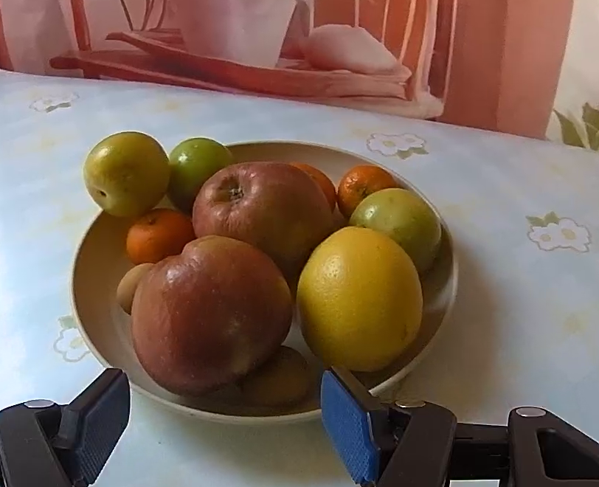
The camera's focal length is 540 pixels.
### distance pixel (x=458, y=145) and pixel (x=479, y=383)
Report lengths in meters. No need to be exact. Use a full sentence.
The straight-line distance between pixel (x=458, y=145) and pixel (x=479, y=383) is 0.21 meters.

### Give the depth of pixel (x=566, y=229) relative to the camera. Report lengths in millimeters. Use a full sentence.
In this image, the depth of pixel (x=566, y=229) is roughly 327 millimeters.

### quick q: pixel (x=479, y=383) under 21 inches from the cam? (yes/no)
Yes

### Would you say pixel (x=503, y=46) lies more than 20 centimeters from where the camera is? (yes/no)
Yes

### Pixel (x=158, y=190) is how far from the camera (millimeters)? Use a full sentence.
Looking through the camera, pixel (x=158, y=190) is about 285 millimeters away.

